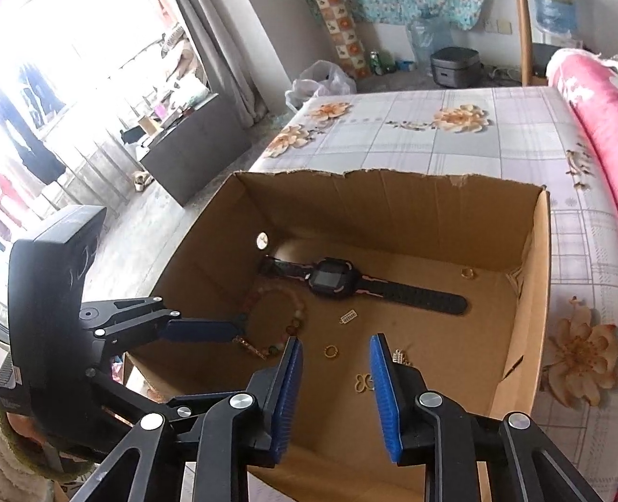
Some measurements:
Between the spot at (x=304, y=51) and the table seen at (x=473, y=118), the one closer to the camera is the table seen at (x=473, y=118).
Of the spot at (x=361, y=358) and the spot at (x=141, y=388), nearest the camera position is the spot at (x=361, y=358).
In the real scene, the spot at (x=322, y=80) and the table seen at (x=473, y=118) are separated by 1.453 m, point to point.
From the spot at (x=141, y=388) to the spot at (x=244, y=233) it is 0.263 m.
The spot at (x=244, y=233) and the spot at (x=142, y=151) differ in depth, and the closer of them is the spot at (x=244, y=233).
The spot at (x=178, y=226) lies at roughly 1.495 m from the camera.
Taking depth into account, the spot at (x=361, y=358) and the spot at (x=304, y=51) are 1.942 m apart.
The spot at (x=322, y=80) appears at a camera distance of 1.572 m.
